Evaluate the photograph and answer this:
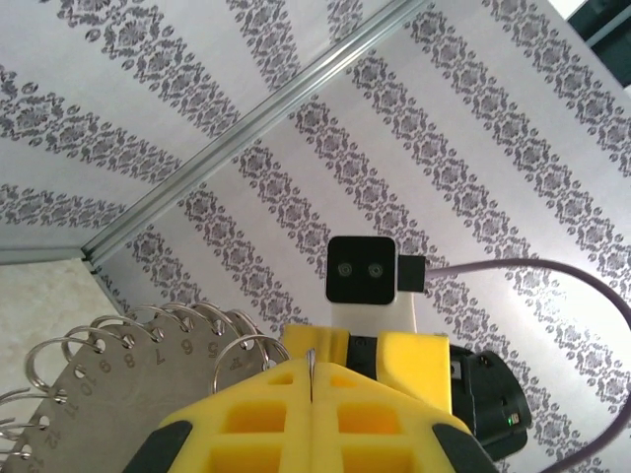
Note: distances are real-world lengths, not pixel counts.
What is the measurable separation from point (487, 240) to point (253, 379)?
0.701m

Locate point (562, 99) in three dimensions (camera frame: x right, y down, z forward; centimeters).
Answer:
(45.2, -25.1, 68.3)

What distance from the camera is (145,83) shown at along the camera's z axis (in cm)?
46.2

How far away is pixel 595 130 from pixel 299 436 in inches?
32.70

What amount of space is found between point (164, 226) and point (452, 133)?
0.567 m

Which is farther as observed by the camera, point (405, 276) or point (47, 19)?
point (47, 19)

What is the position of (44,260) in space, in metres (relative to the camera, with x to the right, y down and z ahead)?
(-0.409, 0.032, 0.595)

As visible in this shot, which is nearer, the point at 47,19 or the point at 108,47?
the point at 47,19

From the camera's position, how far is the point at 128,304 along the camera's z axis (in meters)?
0.756

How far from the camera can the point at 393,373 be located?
5.24 inches

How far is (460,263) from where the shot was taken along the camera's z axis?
701 mm

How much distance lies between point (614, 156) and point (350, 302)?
27.84 inches

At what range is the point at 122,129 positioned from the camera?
509 mm

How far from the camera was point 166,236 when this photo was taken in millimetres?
750

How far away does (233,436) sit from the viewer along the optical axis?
0.060 metres

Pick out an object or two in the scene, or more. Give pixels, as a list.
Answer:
- keyring (117,395)

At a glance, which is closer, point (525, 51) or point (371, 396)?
point (371, 396)

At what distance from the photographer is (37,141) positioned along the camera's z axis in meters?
0.427
